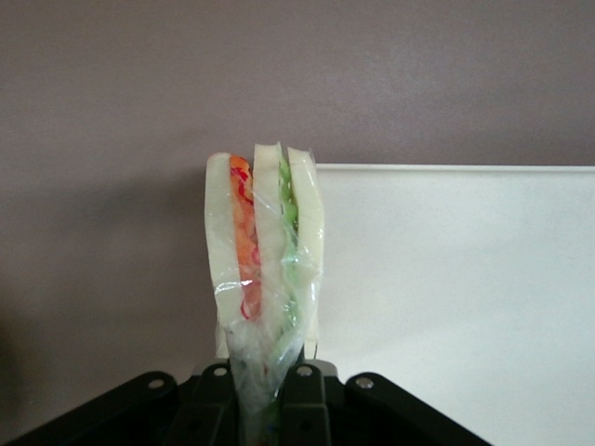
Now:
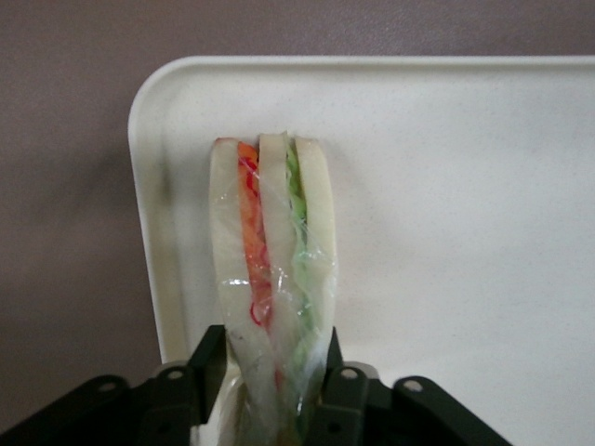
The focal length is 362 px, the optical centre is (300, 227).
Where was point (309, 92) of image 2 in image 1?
[376, 182]
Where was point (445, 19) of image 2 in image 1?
[468, 137]
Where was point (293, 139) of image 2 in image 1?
moved
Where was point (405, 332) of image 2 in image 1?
[438, 350]
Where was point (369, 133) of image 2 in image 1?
[416, 209]
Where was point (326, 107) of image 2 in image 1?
[388, 191]
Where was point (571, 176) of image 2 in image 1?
[554, 237]
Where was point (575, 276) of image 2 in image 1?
[560, 308]
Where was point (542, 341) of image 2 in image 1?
[539, 357]
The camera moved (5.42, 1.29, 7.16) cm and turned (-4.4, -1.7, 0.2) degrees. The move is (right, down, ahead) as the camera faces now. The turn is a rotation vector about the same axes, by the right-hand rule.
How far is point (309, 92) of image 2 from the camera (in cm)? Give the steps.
Same point in image 1: (376, 182)
Lens distortion: small
Without the rotation = (376, 182) rotated by (4.4, 1.7, -0.2) degrees = (388, 153)
Shift in x = 388 - 309 = 79 px
Pixels from centre = 388 - 300 = 88 px
Depth = (focal length * move right - pixels from centre * move ahead) / shift = (362 * 5.42 - 88 * 7.16) / 79 = (1962.04 - 630.08) / 79 = 1331.96 / 79 = 16.9 cm
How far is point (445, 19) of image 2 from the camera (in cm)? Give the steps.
Same point in image 1: (468, 137)
Lens distortion: small
Without the rotation = (468, 137) rotated by (4.4, 1.7, -0.2) degrees = (485, 105)
Shift in y = 105 - 19 = 86 px
Pixels from centre = 105 - 227 = -122 px
Depth = (focal length * move down - pixels from centre * move ahead) / shift = (362 * 1.29 - (-122) * 7.16) / 86 = (466.98 - (-873.52)) / 86 = 1340.5 / 86 = 15.6 cm
